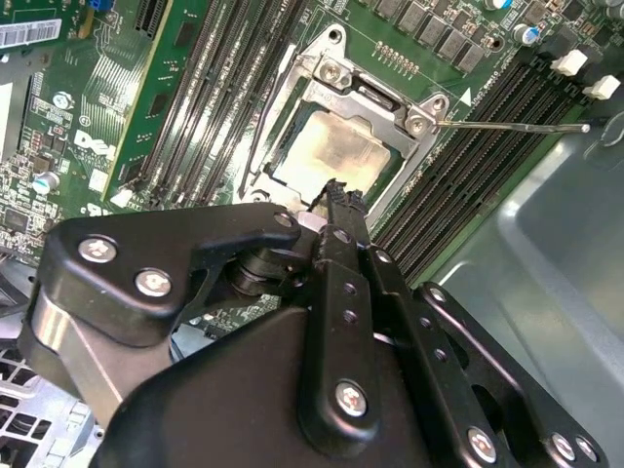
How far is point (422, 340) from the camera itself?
8.5 centimetres

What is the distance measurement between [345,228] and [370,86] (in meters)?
0.07

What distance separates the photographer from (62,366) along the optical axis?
7.3 centimetres

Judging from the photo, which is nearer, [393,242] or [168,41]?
[168,41]

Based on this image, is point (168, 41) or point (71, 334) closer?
point (71, 334)

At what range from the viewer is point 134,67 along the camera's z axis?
0.17 metres

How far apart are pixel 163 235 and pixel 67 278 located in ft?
0.07

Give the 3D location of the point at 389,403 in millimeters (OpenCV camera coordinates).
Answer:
(15, 33, 74)

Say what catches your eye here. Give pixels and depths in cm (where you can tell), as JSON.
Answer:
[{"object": "chip", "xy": [335, 151], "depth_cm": 18.0}, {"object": "thin metal locking lever", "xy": [506, 125]}]

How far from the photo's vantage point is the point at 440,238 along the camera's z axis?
21.4 cm

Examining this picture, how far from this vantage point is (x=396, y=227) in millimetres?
210

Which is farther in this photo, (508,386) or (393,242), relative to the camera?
(393,242)

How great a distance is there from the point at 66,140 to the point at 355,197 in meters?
0.14

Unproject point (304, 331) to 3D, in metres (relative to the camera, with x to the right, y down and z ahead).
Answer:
(-0.001, 0.021, 0.081)

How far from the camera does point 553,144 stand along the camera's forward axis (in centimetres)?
18.7

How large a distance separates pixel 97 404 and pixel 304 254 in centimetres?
6.6

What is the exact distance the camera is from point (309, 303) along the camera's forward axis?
0.09 m

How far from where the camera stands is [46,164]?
184 millimetres
